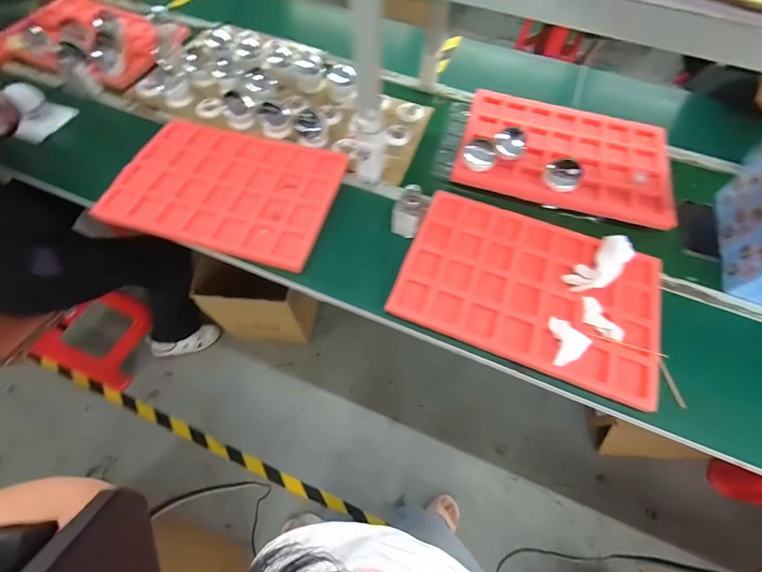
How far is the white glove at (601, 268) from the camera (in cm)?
67.4
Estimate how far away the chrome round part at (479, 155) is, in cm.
81.1
